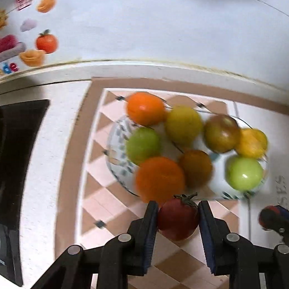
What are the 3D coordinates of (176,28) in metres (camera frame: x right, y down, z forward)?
(0.046, -0.209, 0.249)

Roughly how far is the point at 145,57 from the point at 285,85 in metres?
0.346

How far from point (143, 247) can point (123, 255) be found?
1.0 cm

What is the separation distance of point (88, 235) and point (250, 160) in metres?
0.275

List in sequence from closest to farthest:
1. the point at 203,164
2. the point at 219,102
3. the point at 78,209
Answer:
the point at 203,164 < the point at 78,209 < the point at 219,102

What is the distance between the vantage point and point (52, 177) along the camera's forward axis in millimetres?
269

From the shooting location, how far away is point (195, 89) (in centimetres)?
34.7

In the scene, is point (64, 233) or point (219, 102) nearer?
point (64, 233)

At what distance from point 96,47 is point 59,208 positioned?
0.306m

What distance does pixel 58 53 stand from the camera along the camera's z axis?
0.308 metres

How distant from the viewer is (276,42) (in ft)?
0.688

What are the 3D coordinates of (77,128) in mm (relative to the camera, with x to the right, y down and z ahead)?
(-129, -33, 308)

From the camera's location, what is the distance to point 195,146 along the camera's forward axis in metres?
0.280

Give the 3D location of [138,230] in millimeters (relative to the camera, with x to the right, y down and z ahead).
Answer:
(-5, 44, 80)

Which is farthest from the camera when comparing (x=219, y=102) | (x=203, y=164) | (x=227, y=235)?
(x=219, y=102)

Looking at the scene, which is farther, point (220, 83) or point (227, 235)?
point (220, 83)

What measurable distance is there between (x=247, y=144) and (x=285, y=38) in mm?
235

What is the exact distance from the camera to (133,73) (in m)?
0.348

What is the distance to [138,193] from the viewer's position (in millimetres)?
201

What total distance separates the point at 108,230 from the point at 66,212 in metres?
0.077

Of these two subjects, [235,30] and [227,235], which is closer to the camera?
[227,235]

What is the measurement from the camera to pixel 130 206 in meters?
0.246

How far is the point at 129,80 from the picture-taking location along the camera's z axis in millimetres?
358
